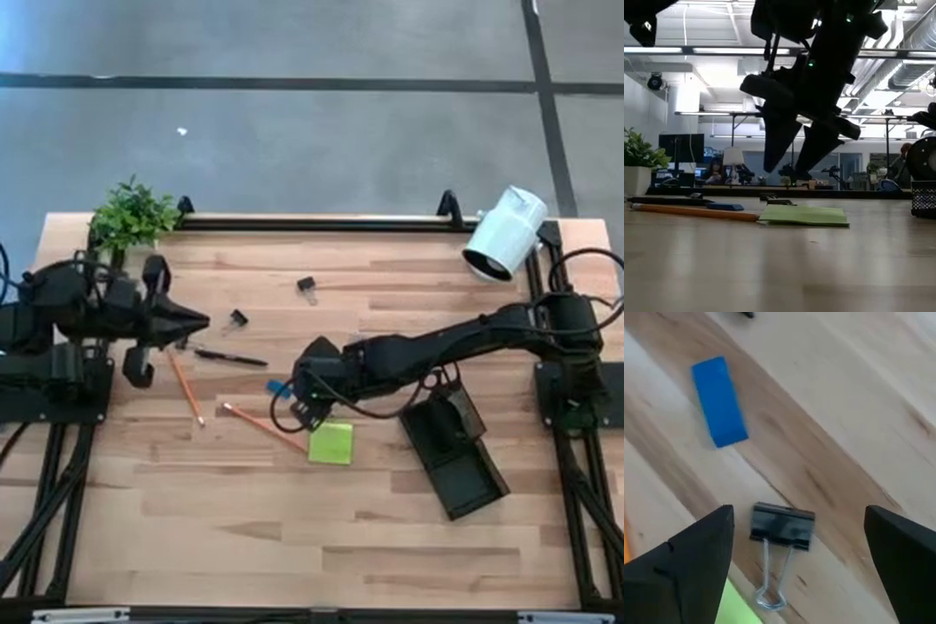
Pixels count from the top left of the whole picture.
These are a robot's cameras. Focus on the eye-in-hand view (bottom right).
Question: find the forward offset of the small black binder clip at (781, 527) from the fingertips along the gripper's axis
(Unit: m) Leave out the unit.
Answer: 0.031

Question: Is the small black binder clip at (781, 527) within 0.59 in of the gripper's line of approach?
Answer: no

